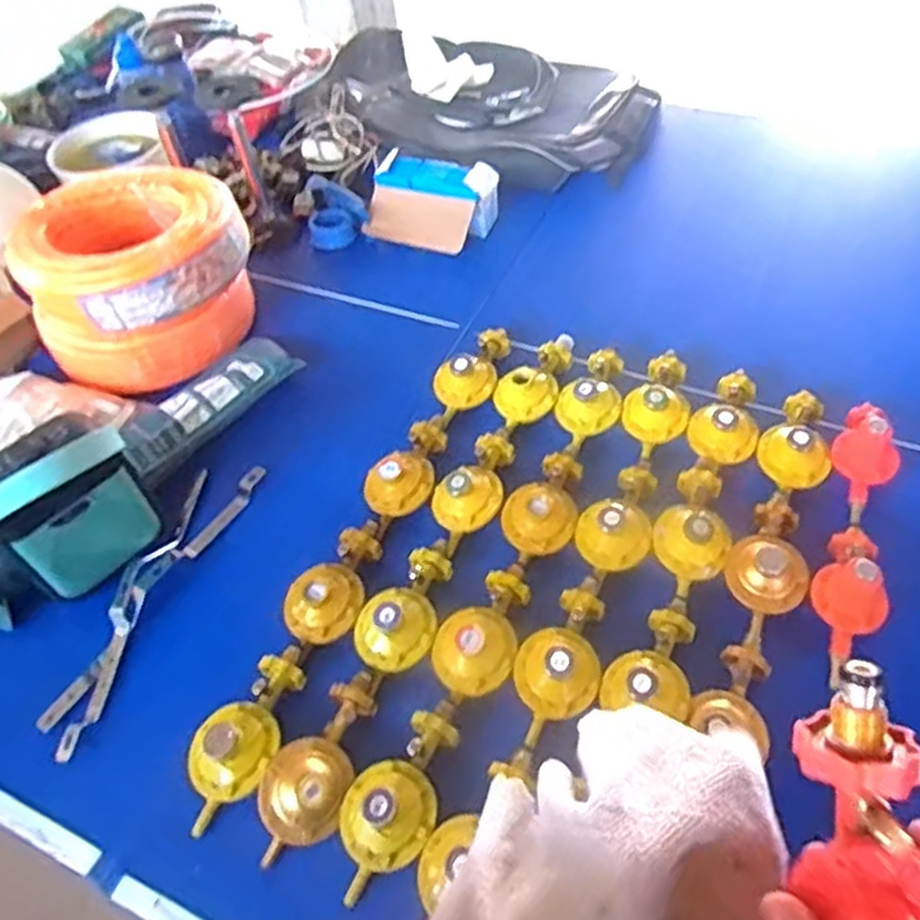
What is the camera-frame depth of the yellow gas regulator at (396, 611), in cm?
83.8
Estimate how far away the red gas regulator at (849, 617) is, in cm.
78.7
